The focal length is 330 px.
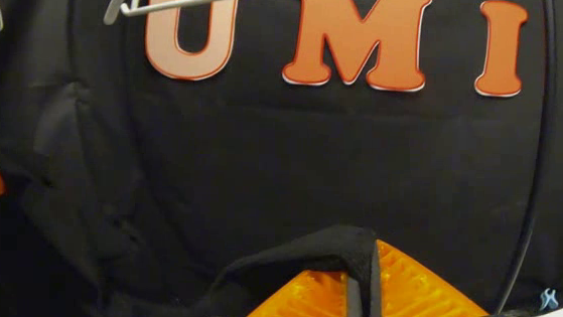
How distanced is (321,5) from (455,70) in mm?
425

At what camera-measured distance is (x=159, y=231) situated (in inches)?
44.68

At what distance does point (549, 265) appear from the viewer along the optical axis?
2.987 ft

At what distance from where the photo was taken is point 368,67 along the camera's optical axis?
2.606ft

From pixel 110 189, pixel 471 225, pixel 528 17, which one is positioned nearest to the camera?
pixel 528 17

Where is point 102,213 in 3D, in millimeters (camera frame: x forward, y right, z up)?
(1033, -657, -262)

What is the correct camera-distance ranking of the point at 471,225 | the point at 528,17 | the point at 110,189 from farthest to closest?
the point at 110,189 → the point at 471,225 → the point at 528,17

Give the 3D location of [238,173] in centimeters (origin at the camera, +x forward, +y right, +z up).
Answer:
(95.2, -12.9, -5.4)

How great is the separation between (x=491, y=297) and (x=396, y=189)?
0.753 metres

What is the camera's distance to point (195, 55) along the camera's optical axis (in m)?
0.845

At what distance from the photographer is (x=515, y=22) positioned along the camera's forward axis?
0.671m

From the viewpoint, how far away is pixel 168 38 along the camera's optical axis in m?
0.840

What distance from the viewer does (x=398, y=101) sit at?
0.809 m

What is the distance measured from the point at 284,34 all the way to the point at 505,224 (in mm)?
986

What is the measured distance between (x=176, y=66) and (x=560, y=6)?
1.227 m

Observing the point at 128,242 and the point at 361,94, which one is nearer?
the point at 361,94

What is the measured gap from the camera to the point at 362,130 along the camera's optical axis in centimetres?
84.7

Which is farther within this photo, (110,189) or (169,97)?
(110,189)

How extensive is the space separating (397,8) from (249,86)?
46.7cm

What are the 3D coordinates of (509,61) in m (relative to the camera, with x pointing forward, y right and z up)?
(0.718, 0.652, 0.292)

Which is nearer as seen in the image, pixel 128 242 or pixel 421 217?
pixel 421 217

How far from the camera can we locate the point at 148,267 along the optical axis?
3.941 ft

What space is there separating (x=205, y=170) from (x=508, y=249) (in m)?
1.065
